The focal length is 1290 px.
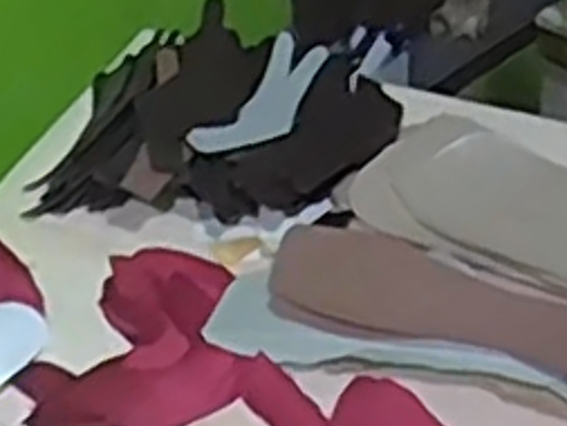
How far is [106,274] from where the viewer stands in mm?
971

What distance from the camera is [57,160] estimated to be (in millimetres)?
1055

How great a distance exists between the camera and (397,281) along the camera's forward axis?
0.932m

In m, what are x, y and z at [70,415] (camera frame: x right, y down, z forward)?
(-0.144, 0.137, 0.874)

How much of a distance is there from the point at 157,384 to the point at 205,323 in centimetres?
5.5

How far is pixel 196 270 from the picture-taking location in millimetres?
948

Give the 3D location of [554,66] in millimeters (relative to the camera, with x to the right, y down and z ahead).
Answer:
(297, -161, 1414)

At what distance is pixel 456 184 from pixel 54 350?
1.066 ft

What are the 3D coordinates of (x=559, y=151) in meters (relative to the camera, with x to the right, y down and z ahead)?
(0.213, -0.048, 0.997)

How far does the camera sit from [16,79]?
133.5cm

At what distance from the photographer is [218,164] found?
0.959 metres

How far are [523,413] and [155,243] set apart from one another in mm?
318

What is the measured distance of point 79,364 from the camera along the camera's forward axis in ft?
2.961

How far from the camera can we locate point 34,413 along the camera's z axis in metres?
0.886

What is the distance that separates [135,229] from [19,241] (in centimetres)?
9.0

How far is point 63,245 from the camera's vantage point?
991 mm
